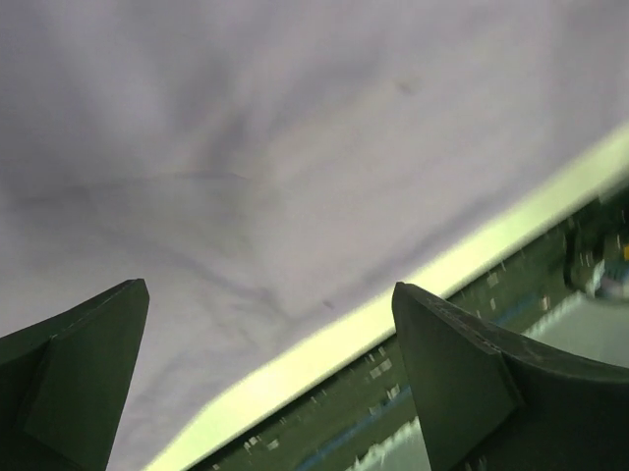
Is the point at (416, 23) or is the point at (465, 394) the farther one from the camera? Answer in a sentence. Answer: Of the two, the point at (416, 23) and the point at (465, 394), the farther is the point at (416, 23).
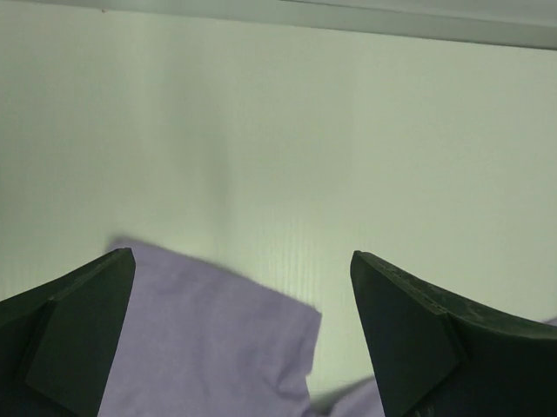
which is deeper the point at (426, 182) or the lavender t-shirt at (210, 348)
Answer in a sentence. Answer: Checking the point at (426, 182) against the lavender t-shirt at (210, 348), the farther from the camera turns out to be the point at (426, 182).
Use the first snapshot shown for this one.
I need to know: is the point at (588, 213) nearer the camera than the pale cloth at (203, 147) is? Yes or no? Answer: No.
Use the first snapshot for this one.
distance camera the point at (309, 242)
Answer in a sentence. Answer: The range from the camera to the point at (309, 242) is 9.2 inches.
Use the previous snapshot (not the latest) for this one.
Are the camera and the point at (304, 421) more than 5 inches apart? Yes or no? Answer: Yes.
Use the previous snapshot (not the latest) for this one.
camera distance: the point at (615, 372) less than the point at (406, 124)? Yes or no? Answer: Yes.
